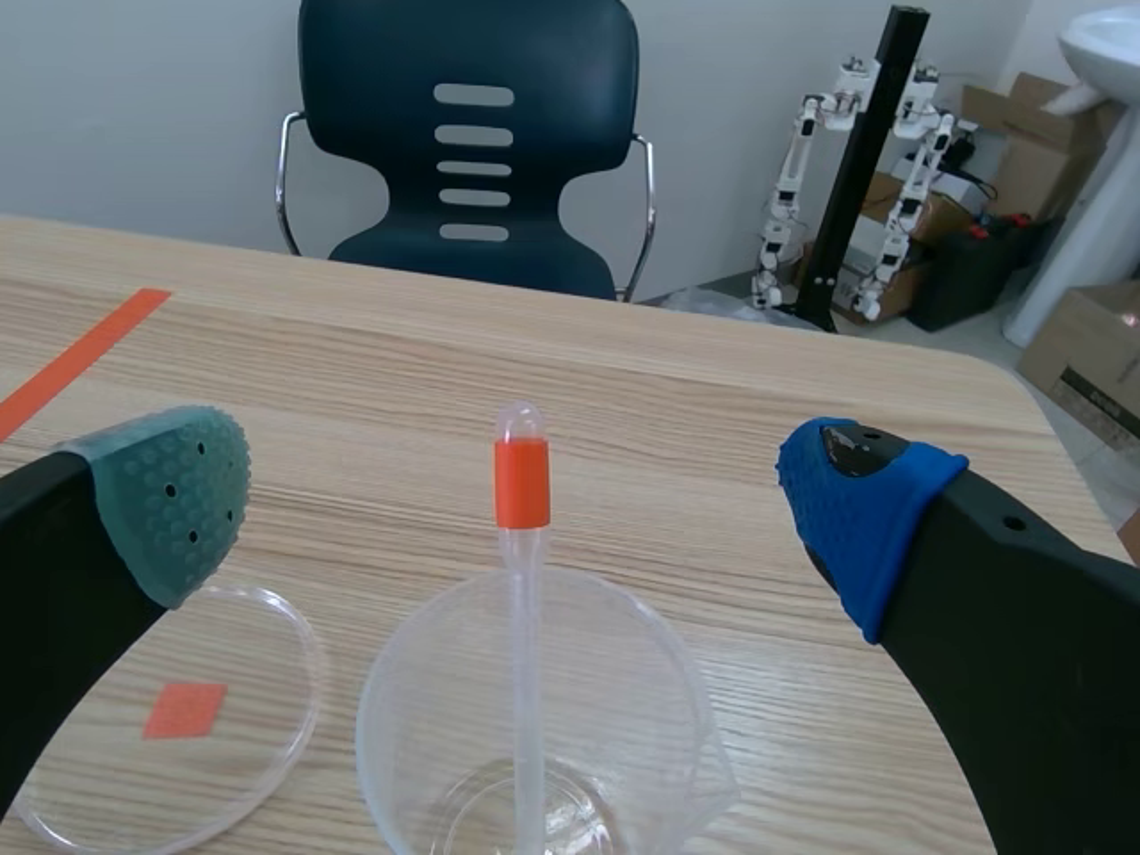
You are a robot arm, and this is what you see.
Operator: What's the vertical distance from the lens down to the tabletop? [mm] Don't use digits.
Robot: two hundred thirty-eight millimetres
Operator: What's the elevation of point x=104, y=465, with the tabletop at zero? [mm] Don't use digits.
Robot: one hundred seventy-five millimetres
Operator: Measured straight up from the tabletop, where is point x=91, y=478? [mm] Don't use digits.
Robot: one hundred seventy-five millimetres
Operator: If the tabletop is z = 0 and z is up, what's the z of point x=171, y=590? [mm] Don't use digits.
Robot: one hundred fifty-two millimetres
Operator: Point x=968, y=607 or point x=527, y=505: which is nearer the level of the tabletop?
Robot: point x=527, y=505
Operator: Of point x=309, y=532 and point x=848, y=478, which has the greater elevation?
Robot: point x=848, y=478
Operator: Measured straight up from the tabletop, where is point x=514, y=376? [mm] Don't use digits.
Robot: zero millimetres
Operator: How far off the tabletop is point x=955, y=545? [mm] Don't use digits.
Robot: one hundred seventy-seven millimetres
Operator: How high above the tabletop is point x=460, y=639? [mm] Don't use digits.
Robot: eighty-four millimetres
